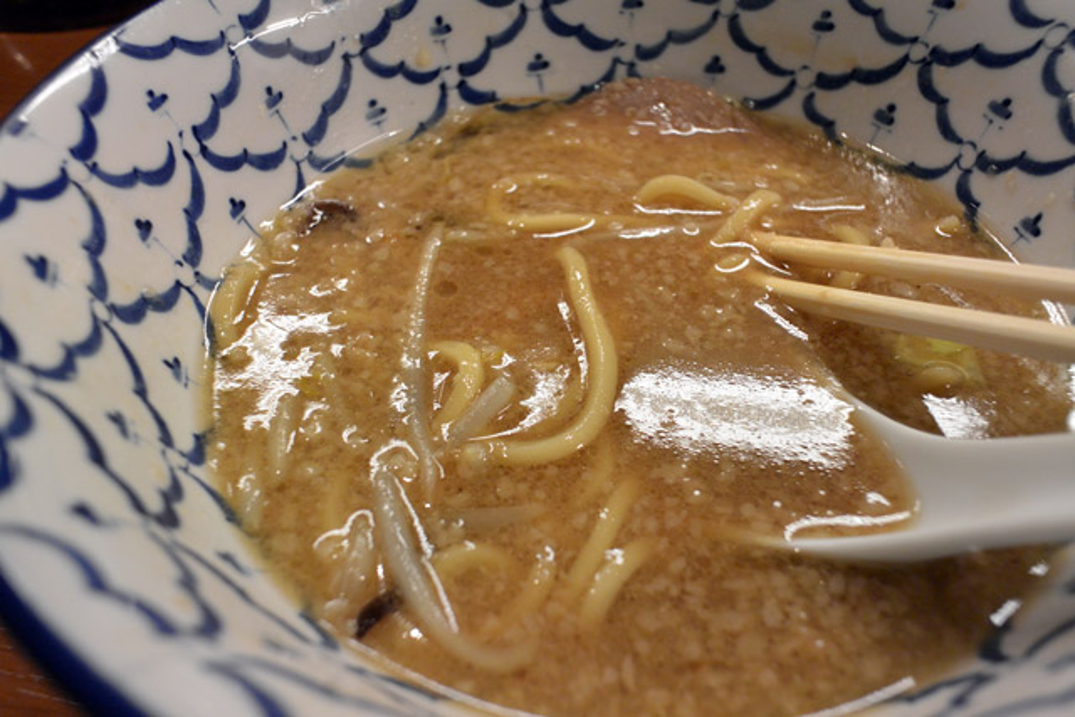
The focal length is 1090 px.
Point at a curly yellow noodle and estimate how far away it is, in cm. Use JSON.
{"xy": [595, 378], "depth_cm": 20.0}
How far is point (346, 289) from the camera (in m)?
0.218
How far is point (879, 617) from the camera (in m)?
0.178
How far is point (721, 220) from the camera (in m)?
0.236
